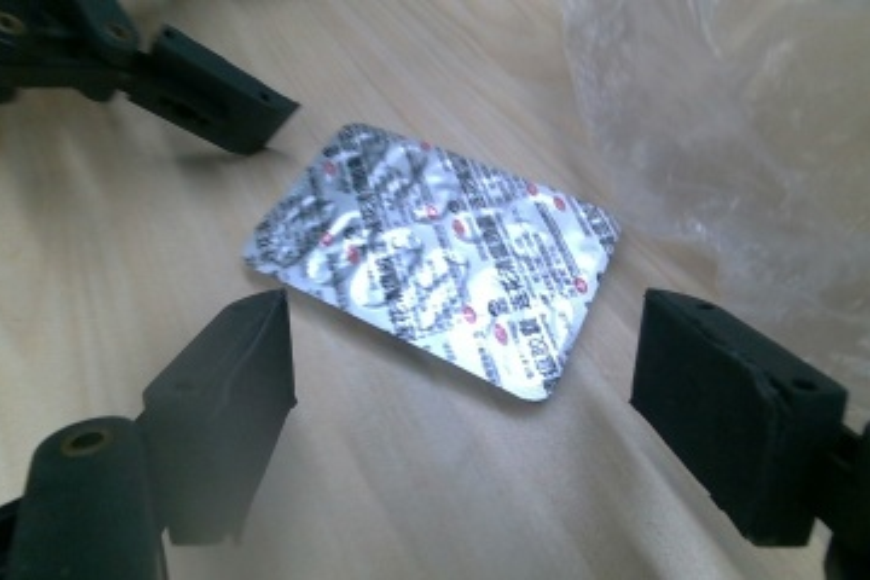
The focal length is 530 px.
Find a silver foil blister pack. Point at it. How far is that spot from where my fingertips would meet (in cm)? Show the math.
Where the fingertips would meet: pixel (458, 320), depth: about 11.2 cm
Silver foil blister pack: pixel (441, 247), depth: about 14.1 cm
Forward = object depth - fingertip depth = 14.1 - 11.2 = 2.9 cm
Right of the fingertips: about -0.2 cm
Down from the fingertips: about -1.8 cm
Straight-line distance = sqrt(forward^2 + right^2 + down^2) = sqrt(2.9^2 + (-0.2)^2 + (-1.8)^2) = 3.4 cm
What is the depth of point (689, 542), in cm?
10.7
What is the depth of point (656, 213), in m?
0.149
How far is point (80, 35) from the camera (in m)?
0.120
